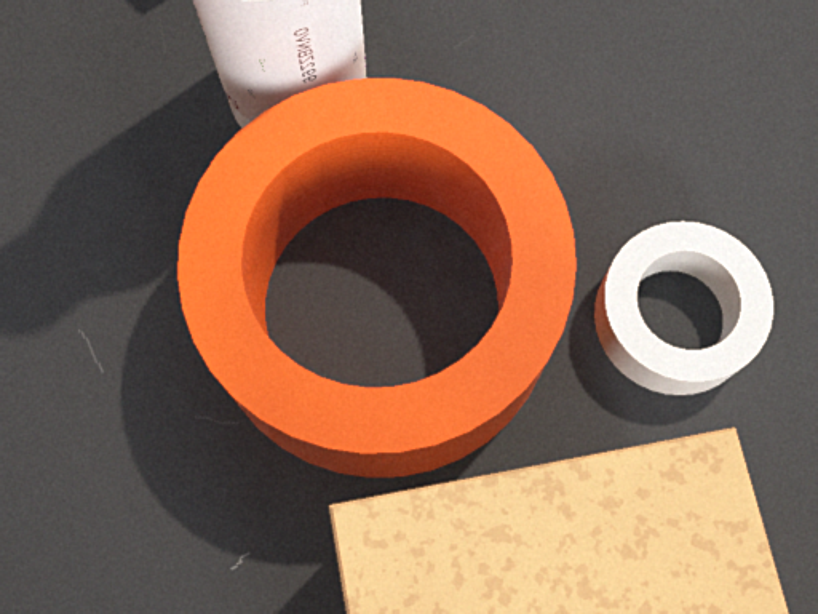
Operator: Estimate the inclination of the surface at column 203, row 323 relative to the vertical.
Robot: 90 deg
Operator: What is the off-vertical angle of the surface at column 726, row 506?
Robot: 90 deg
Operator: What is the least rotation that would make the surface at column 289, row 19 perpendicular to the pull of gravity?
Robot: 90 deg
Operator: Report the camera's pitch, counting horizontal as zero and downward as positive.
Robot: 73 deg
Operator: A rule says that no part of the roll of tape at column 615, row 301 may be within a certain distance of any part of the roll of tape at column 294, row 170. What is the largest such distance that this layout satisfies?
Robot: 1.3 cm
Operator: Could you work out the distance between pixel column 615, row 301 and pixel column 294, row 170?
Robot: 10.5 cm
